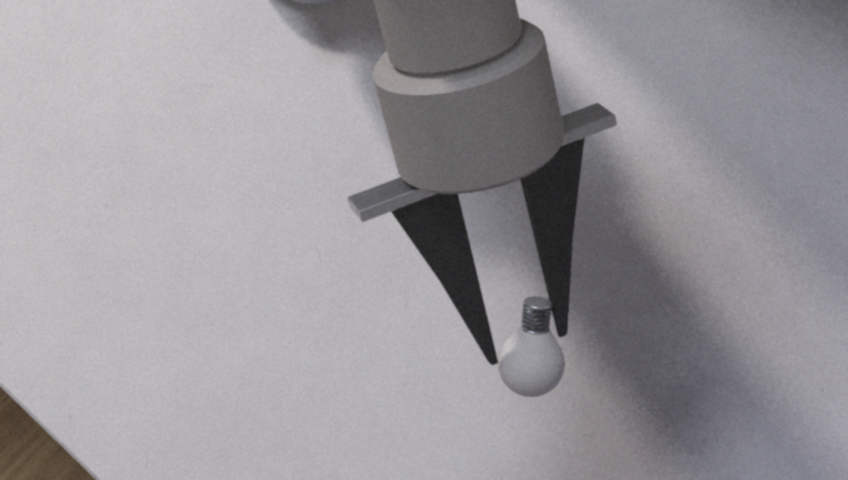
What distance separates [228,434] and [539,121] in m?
0.377

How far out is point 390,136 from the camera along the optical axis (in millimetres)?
719

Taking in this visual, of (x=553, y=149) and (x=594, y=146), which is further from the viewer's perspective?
(x=594, y=146)

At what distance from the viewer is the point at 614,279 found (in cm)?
101.7

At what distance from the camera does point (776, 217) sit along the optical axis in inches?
40.39

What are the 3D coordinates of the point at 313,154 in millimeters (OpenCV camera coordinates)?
(-69, -53, 1032)

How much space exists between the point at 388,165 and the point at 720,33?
228mm

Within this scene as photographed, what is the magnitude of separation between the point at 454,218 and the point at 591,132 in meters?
0.073

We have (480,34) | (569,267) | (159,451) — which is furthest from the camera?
(159,451)

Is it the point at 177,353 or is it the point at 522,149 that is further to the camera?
the point at 177,353

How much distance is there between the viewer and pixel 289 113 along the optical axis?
1.037 meters

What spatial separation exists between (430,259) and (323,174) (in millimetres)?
298

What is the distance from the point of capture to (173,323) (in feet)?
3.310

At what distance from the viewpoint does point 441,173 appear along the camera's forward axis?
703mm

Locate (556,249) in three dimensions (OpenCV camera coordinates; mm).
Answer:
(61, 4, 765)

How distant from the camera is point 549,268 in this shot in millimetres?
768

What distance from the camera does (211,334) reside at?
3.306 ft
